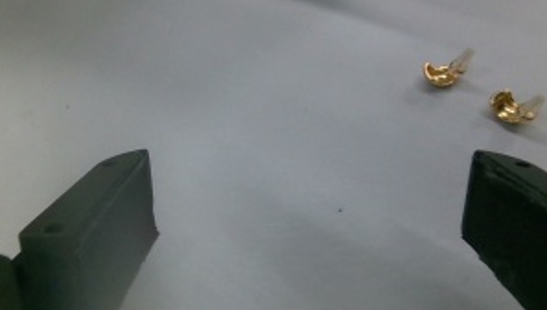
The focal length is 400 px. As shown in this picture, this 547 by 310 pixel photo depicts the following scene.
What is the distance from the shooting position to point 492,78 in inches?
5.98

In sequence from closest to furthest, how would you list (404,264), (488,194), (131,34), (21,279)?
(21,279) → (488,194) → (404,264) → (131,34)

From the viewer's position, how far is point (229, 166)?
0.497 feet

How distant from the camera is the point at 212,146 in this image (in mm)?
158

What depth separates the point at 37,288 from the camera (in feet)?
0.21

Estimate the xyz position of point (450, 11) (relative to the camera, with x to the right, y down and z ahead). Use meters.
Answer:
(0.078, -0.063, 0.174)

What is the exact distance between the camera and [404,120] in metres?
0.15

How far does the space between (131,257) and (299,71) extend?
0.368 feet

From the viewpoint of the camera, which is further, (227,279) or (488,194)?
(227,279)

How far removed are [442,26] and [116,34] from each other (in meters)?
0.16

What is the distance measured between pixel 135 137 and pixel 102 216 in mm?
103

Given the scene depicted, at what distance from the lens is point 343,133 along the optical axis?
151 millimetres

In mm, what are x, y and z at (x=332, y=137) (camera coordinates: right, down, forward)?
(22, -7, 150)

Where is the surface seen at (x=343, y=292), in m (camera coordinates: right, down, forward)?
(0.021, 0.041, 0.121)

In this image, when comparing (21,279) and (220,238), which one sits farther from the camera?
(220,238)

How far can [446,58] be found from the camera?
0.16m

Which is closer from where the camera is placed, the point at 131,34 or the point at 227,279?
the point at 227,279

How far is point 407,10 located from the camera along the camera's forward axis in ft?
0.59

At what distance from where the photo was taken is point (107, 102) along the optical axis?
0.596 ft

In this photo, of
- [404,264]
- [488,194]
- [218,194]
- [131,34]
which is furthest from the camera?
[131,34]

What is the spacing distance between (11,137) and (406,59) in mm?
177

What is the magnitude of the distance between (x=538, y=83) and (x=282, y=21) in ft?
0.36

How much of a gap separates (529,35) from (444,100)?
0.159 feet
